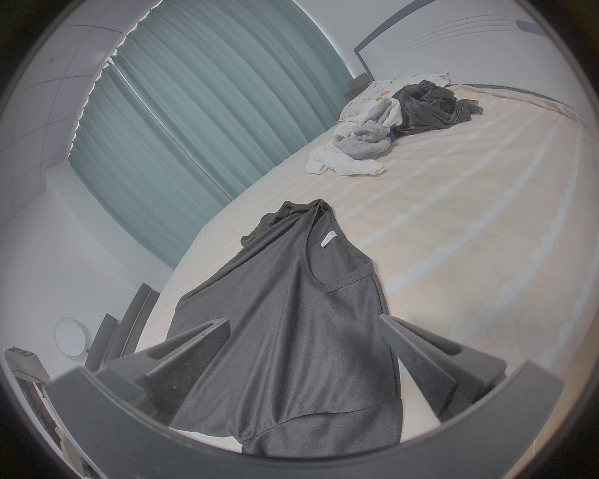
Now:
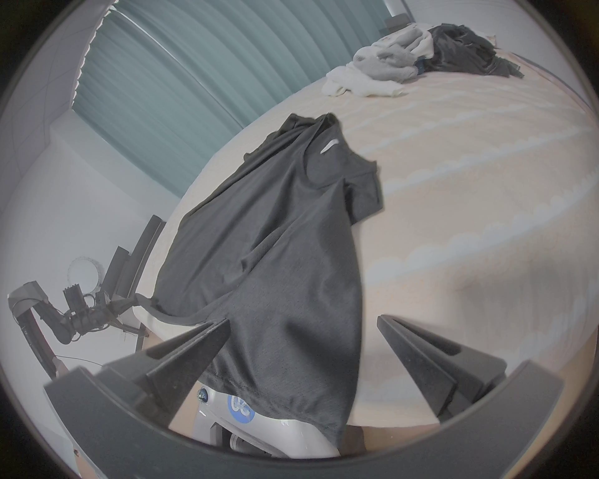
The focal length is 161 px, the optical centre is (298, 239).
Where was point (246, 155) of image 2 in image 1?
[243, 239]
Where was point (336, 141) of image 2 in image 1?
[334, 234]
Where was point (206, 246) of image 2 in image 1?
hidden
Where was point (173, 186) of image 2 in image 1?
[164, 255]
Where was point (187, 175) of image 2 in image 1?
[178, 244]
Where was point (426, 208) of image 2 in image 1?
[429, 303]
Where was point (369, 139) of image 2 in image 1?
[364, 231]
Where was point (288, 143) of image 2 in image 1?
[284, 230]
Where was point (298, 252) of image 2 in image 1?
[323, 357]
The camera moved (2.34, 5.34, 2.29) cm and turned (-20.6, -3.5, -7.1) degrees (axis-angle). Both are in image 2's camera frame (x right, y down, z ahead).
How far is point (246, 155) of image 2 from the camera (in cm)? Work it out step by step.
Same point in image 1: (243, 239)
Lens distortion: too large to triangulate
Depth: about 40.8 cm
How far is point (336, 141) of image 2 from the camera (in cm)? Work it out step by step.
Same point in image 1: (334, 234)
Lens distortion: too large to triangulate
Depth: about 21.5 cm
